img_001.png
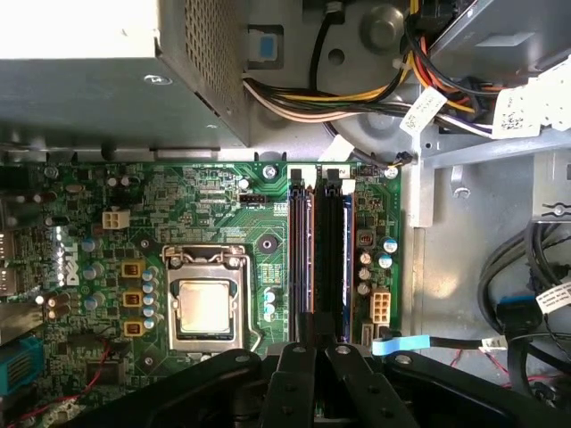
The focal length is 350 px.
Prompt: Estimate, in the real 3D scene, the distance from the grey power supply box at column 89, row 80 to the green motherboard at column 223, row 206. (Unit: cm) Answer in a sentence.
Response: The distance is about 13.4 centimeters.

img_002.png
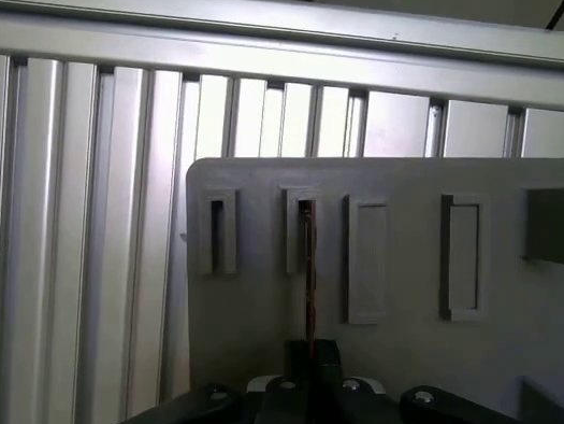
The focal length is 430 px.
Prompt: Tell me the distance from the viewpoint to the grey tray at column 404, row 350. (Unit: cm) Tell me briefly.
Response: 20.0 centimeters.

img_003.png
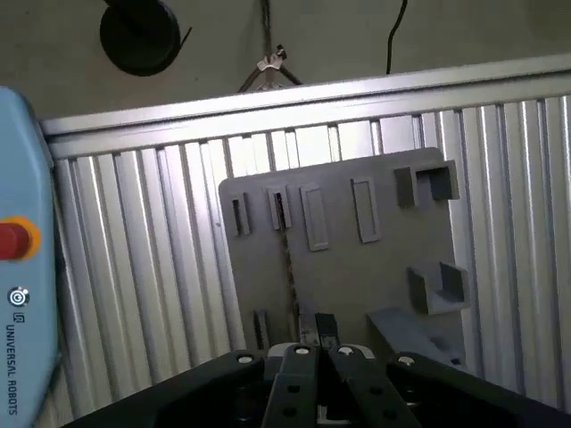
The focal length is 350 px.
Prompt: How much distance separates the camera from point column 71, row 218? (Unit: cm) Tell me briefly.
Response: Somewhere near 31.8 centimeters.

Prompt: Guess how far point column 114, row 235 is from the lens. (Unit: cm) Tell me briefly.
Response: Somewhere near 32.1 centimeters.

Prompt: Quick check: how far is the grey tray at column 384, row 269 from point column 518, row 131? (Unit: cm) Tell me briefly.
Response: Close to 18.1 centimeters.

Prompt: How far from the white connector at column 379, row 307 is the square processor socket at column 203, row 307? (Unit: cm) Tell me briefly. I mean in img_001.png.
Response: ~10.5 centimeters

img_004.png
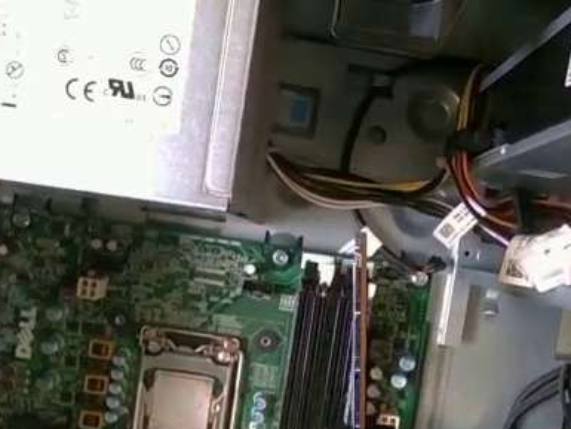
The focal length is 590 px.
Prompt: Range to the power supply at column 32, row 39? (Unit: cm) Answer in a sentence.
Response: Its depth is about 16.0 centimeters.

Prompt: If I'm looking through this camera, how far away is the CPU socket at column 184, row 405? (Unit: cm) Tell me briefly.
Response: Somewhere near 29.3 centimeters.

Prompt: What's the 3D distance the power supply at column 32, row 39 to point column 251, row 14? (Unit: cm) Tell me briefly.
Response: Best guess: 5.8 centimeters.

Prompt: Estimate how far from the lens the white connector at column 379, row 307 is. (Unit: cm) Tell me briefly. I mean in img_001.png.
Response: Maybe 20.6 centimeters.

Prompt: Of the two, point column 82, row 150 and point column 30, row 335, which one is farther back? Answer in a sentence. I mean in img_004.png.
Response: It would be point column 30, row 335.

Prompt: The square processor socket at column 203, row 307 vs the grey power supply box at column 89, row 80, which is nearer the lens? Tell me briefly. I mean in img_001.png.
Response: the grey power supply box

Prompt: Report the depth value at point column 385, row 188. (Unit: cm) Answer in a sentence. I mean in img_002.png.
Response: Its depth is about 19.6 centimeters.

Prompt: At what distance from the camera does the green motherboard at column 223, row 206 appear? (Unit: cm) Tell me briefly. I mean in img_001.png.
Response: 21.3 centimeters or so.

